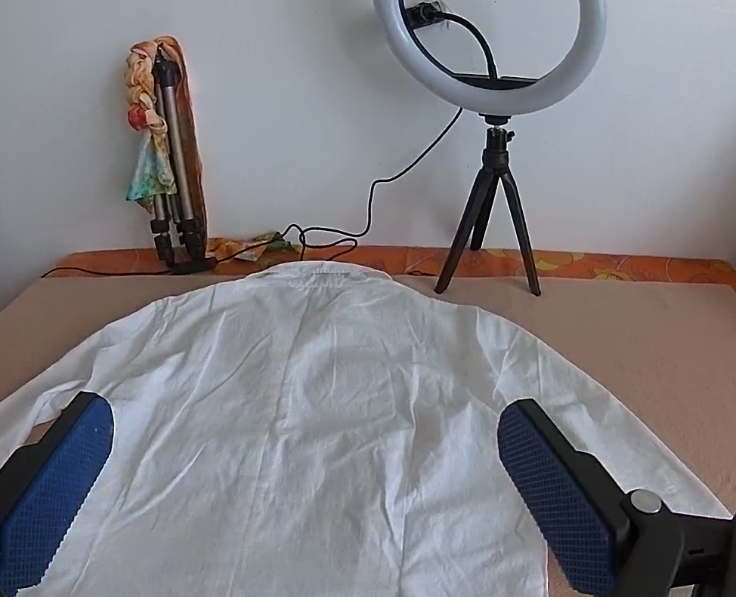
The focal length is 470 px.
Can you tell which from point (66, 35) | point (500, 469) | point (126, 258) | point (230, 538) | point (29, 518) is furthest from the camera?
point (126, 258)

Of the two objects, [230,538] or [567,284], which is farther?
[567,284]

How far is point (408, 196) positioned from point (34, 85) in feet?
2.10

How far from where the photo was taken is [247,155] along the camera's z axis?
627mm

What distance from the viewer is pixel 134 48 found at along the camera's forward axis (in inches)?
19.31

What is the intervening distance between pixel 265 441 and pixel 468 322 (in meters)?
0.25

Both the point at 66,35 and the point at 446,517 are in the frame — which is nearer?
the point at 446,517

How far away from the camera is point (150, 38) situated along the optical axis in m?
0.53

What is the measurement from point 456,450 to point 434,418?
3.7 centimetres

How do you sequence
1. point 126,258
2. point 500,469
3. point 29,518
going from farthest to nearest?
point 126,258
point 500,469
point 29,518

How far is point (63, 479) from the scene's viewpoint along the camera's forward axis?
7.5 cm

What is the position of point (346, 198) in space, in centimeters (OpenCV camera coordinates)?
(-3.0, -14.3, 65.6)

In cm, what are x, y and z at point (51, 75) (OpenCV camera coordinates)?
(-49.9, -35.6, 55.4)

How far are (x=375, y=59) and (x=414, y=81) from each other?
57 millimetres

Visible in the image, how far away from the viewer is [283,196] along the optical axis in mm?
661

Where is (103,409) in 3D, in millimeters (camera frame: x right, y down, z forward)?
(-63, 28, 97)

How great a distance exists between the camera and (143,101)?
506mm

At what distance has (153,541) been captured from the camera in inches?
11.41

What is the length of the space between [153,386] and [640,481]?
44.6cm

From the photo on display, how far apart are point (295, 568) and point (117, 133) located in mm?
650

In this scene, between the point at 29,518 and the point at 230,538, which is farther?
the point at 230,538

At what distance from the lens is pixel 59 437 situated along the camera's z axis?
0.257 feet

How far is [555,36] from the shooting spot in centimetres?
49.5
